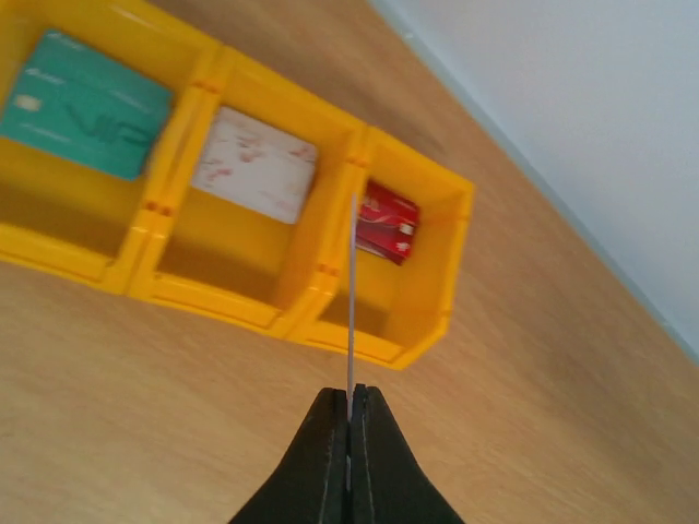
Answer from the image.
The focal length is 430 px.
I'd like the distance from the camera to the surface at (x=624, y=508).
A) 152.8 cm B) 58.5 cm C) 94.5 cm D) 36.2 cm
B)
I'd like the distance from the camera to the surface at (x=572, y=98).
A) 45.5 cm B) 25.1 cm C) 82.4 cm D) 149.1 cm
A)
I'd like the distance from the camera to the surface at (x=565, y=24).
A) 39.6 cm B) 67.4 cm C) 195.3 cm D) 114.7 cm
A)
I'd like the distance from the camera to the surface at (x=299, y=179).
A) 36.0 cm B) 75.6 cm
A)
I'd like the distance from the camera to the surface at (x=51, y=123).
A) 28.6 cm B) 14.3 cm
A)
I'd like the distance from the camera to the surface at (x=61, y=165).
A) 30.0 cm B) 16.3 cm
A)
